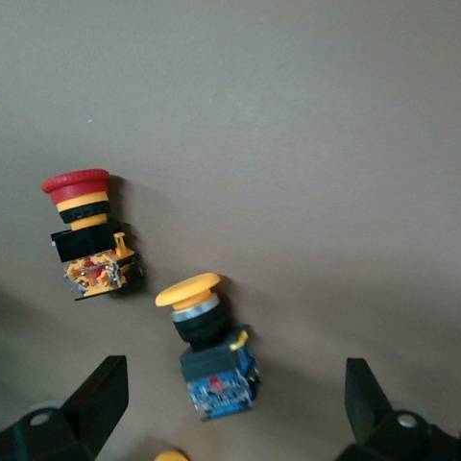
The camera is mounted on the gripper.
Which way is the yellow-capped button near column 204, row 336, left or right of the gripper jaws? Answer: left
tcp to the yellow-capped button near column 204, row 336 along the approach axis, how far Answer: roughly 4.5 cm
